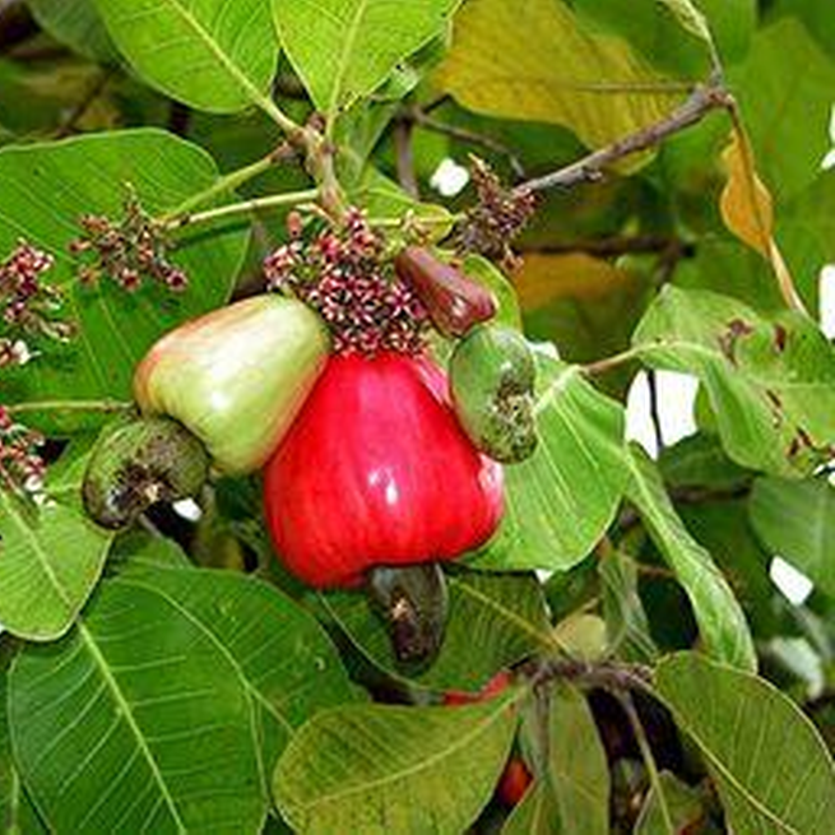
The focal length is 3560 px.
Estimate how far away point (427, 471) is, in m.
0.905
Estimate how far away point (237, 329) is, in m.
0.898
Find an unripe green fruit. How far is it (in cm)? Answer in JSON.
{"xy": [237, 376], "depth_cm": 88.9}
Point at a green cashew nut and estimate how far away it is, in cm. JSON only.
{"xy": [496, 392], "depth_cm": 89.0}
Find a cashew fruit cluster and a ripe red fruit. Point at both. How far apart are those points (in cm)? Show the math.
Cashew fruit cluster: at (335, 439), depth ≈ 90.8 cm
Ripe red fruit: at (376, 474), depth ≈ 90.1 cm
Difference across the image ≈ 1.4 cm
Depth difference = 90.8 - 90.1 = 0.7 cm
Straight-line distance = √(difference across the image² + depth difference²) = √(1.4² + 0.7²) = 1.6 cm
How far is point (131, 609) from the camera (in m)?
1.029
